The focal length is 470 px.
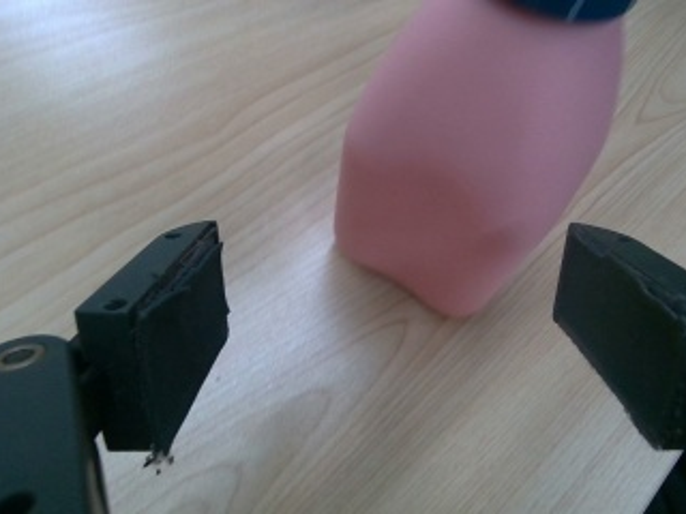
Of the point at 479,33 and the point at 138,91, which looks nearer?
the point at 479,33

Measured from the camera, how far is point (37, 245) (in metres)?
0.181

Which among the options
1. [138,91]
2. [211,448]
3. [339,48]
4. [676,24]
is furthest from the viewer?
[676,24]

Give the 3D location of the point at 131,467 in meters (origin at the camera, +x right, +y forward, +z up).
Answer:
(-0.066, 0.147, -0.066)

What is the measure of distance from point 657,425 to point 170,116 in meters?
0.215

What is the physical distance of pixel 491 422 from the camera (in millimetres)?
162

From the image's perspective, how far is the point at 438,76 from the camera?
11.2 centimetres

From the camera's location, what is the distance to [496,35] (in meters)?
0.103

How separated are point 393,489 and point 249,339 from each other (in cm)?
7.1

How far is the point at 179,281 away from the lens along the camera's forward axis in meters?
0.087

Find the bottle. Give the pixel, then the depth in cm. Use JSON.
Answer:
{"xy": [476, 161], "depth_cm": 11.7}

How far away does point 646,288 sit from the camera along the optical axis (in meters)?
0.077

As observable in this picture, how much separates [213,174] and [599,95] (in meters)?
0.151

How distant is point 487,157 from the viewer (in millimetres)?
115

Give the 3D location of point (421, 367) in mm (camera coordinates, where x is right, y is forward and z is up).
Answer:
(29, 170, -41)

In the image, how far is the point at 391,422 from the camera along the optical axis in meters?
0.160

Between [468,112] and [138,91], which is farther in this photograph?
[138,91]

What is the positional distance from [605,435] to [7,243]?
234mm
